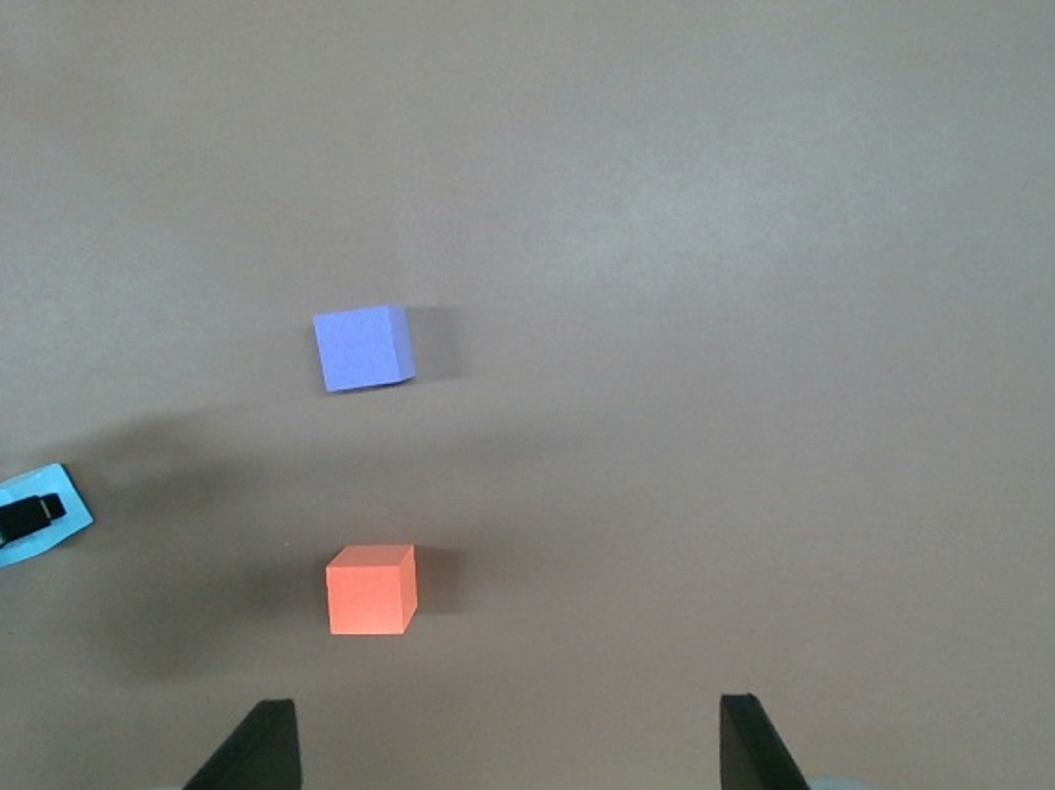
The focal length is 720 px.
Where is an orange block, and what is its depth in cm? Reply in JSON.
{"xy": [369, 575], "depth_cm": 59.9}
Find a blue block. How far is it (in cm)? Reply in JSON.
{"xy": [364, 347], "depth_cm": 56.6}
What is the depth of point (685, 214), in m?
0.594
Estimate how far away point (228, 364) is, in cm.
62.7
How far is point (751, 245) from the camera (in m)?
0.597
